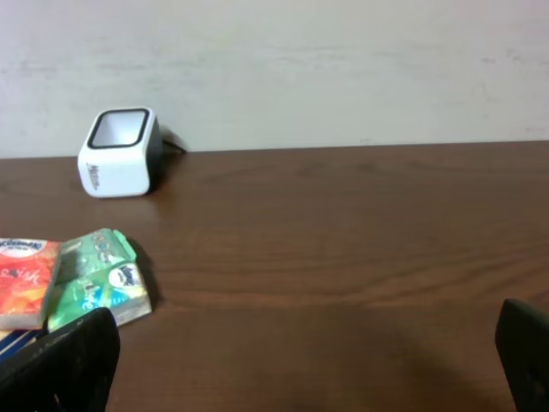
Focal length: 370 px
Euclidean distance to the orange Kleenex pack at pixel <2, 299> from fingertips: 11 inches
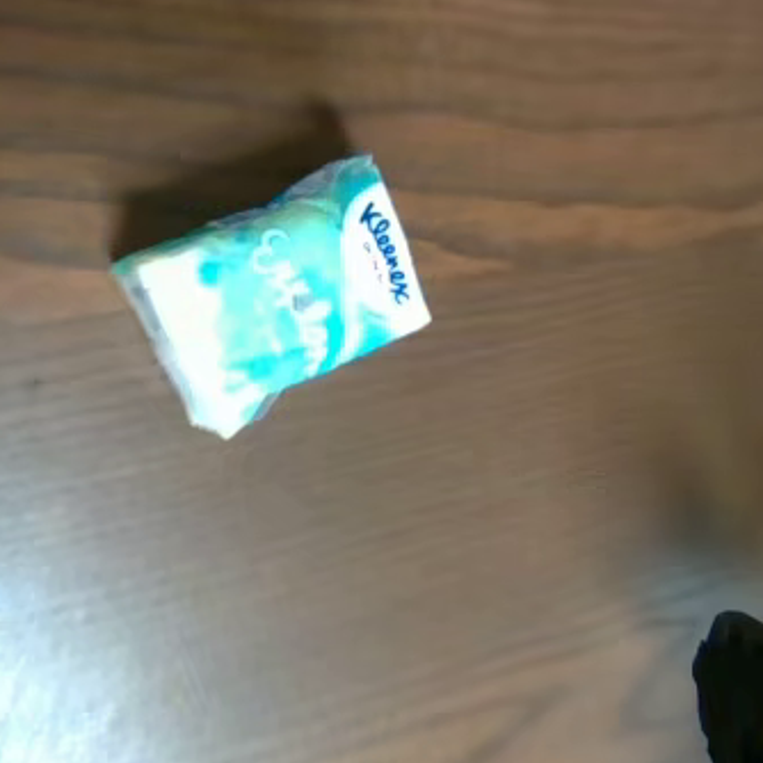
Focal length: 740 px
Euclidean distance to the teal Kleenex pack at pixel <277, 293> from fingertips: 4 inches
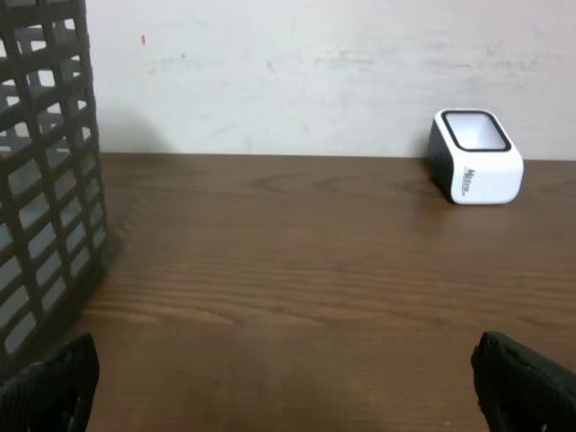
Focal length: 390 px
Euclidean distance to the large grey plastic basket at pixel <0, 209> from fingertips: 7 inches
